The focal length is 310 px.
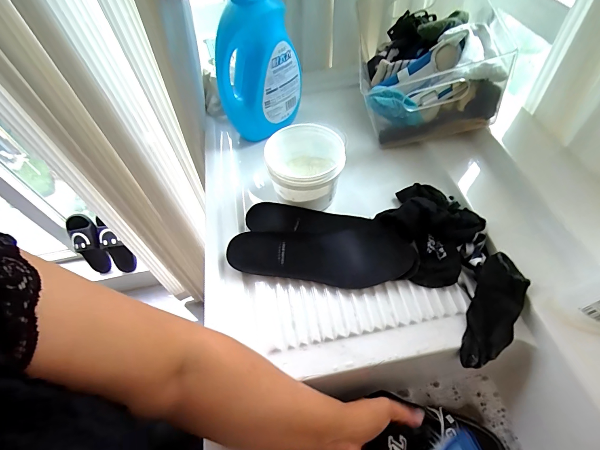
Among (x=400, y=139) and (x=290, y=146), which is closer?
(x=290, y=146)

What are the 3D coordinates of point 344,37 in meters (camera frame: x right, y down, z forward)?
(0.104, -0.437, 0.735)

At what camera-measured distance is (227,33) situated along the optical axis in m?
0.553

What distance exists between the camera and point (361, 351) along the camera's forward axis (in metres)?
0.408

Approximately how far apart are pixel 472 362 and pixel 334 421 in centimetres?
20.3

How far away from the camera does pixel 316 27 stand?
2.284 feet

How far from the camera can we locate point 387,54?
2.106 feet

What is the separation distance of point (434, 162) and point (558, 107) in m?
0.207

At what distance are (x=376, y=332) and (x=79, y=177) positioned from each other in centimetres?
77.4

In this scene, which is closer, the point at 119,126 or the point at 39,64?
the point at 39,64

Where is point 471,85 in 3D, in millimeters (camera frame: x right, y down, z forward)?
(282, -228, 517)

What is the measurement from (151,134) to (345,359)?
642 mm

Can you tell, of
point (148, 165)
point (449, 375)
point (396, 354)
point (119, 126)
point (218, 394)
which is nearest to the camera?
point (218, 394)

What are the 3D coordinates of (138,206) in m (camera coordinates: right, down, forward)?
(-0.436, -0.050, 0.850)

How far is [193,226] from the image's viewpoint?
922 millimetres

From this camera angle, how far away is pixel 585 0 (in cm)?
44.2

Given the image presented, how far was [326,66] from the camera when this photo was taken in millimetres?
799

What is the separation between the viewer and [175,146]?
741 mm

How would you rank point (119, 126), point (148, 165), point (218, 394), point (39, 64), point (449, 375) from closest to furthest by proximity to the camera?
point (218, 394), point (449, 375), point (39, 64), point (119, 126), point (148, 165)

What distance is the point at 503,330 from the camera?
16.15 inches

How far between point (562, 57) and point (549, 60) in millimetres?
24

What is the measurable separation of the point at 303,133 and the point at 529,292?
402 millimetres
